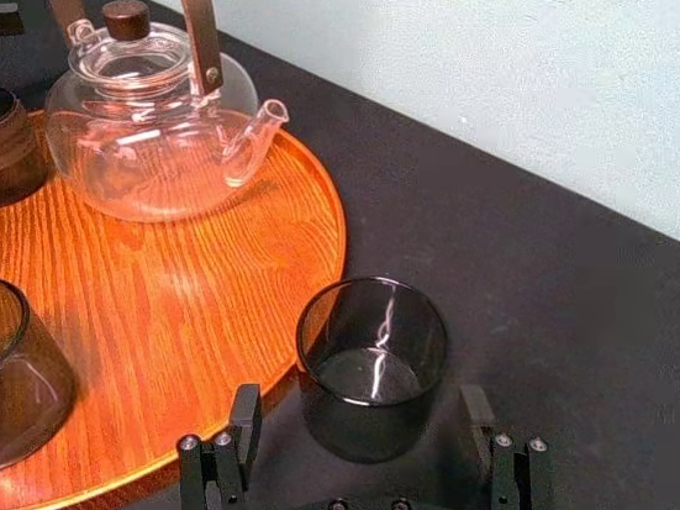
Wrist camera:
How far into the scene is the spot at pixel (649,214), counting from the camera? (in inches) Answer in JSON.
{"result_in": 13.6}
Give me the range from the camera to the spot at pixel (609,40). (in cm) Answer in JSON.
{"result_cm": 30.3}
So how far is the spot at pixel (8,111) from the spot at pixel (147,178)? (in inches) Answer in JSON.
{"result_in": 4.5}
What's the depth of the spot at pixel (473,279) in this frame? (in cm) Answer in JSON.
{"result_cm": 30.6}
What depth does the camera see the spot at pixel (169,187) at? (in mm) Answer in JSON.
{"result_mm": 301}
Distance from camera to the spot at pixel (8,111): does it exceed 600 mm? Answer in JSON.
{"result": false}
